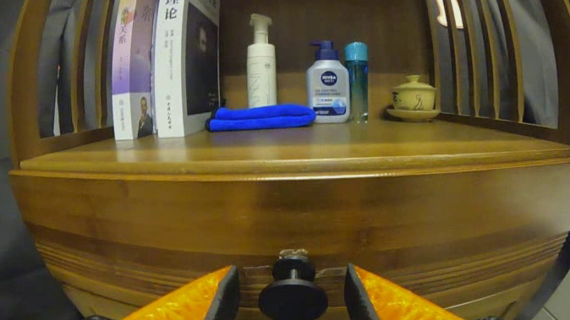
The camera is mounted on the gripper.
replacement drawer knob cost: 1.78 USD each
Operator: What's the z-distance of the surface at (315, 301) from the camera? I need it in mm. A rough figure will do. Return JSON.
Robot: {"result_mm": 113}
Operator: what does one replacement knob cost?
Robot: A replacement knob costs 1.78 USD.
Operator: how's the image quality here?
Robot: a bit soft, adequately lit
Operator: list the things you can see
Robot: Books, a blue cloth, a few bottles, a lidded cup, a wooden cabinet with a dark knob, and orange gripper fingers.
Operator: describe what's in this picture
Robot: A gripper with orange fingers is in front of the dark knob of a wooden cabinet drawer, with books, bottles, a blue cloth and a lidded cup on the shelf above.
